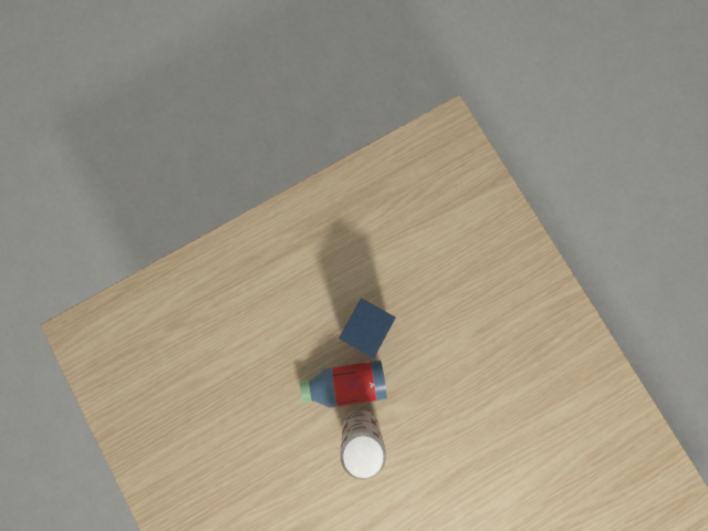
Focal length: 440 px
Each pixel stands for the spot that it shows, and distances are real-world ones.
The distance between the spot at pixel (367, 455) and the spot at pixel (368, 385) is 104 mm.
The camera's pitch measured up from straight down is 7 deg.
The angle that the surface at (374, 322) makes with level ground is 0 deg.
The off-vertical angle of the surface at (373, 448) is 89 deg.
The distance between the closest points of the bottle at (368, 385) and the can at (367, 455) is 12 mm.
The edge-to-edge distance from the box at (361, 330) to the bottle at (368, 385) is 13 mm.
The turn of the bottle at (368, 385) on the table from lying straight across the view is 9 deg.
